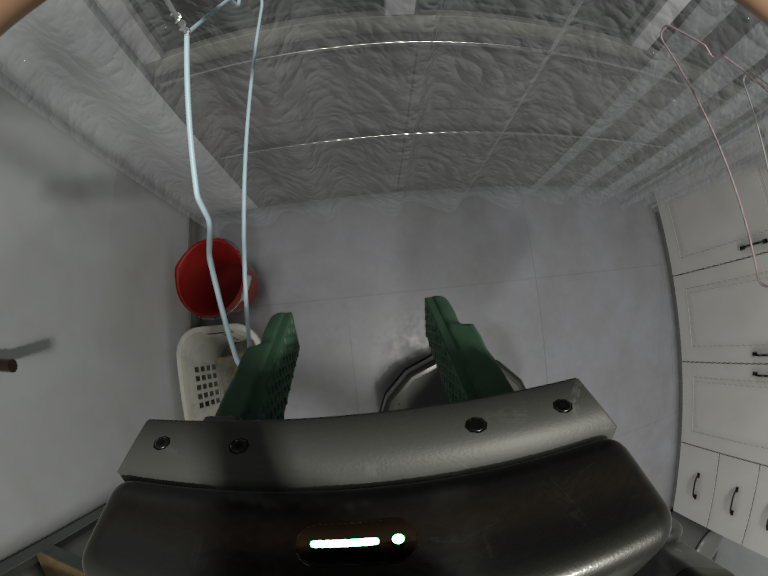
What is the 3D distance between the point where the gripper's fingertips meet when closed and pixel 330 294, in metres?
1.24

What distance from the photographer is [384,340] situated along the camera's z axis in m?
1.36

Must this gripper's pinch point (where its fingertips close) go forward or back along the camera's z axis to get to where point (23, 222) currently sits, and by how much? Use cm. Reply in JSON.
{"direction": "forward", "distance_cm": 30.8}

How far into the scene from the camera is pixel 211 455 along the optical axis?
0.06 meters

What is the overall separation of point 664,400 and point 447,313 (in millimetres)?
1940

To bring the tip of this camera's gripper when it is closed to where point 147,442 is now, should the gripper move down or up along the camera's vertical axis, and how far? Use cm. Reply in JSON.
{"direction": "down", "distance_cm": 2.0}

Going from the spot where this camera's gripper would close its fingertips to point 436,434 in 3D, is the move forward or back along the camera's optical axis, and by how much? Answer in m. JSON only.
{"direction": "back", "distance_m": 0.096}

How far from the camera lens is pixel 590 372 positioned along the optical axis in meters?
1.36

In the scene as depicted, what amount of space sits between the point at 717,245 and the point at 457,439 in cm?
176.6

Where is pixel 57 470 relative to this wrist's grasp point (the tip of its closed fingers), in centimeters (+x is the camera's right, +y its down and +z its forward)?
(-72.5, 39.5, 30.7)

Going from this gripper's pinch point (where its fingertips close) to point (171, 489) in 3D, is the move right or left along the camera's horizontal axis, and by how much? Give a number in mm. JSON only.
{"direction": "left", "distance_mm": 31}

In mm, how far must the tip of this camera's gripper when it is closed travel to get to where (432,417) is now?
95

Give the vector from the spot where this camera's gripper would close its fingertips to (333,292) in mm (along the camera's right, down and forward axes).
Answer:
(-189, 1, 1220)

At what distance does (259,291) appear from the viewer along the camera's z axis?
4.518 feet

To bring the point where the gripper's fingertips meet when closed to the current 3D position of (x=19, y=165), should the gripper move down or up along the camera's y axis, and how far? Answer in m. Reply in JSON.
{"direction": "up", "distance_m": 0.286}

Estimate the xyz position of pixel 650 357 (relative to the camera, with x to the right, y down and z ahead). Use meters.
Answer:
(1.318, 0.344, 1.370)

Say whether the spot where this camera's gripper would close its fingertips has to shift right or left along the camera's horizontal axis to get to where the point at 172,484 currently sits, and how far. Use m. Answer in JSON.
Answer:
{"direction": "left", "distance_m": 0.033}

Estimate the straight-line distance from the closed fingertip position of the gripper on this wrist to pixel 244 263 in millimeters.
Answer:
139

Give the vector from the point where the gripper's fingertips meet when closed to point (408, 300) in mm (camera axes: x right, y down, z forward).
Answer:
(108, 33, 1222)

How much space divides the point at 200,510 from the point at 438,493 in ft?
0.14
